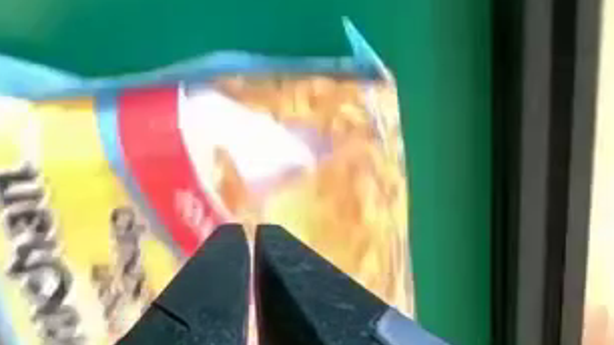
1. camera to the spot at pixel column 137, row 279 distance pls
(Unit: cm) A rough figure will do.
16 cm.
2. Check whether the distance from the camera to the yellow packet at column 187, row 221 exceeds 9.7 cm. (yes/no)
Yes.
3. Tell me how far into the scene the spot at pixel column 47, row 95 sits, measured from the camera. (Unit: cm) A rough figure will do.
15 cm.
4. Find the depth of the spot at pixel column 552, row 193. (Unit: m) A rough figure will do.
0.19 m.
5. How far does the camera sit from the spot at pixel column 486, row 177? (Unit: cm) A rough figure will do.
20 cm.
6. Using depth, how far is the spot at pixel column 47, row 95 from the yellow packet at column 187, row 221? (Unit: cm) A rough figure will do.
5 cm.
